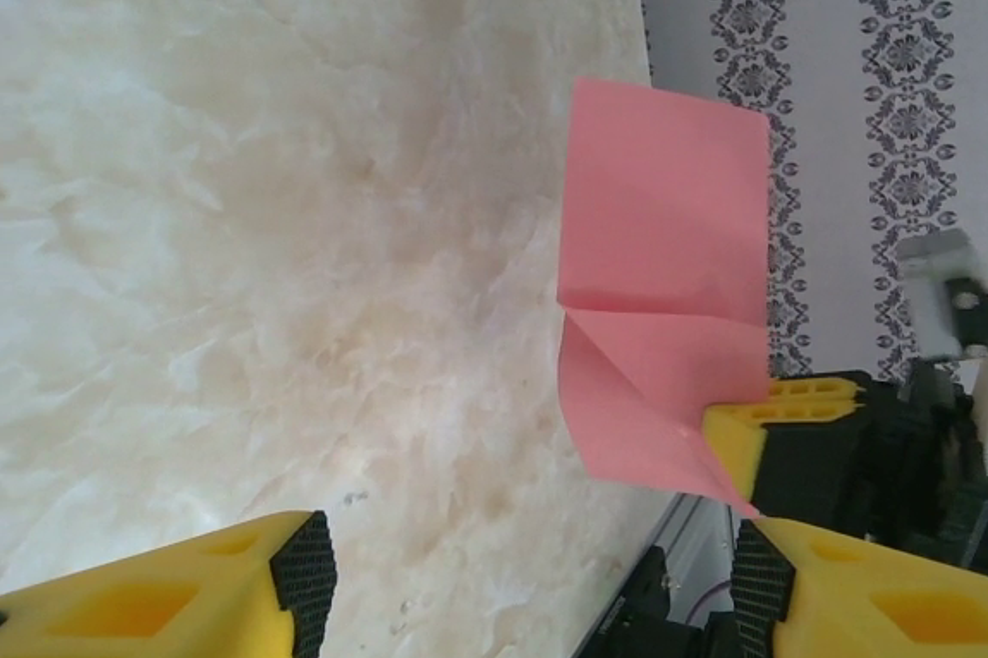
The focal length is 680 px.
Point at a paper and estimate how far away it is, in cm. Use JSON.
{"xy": [664, 253], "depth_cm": 28.2}
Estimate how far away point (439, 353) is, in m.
0.366
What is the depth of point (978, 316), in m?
0.224
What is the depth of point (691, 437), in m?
0.303
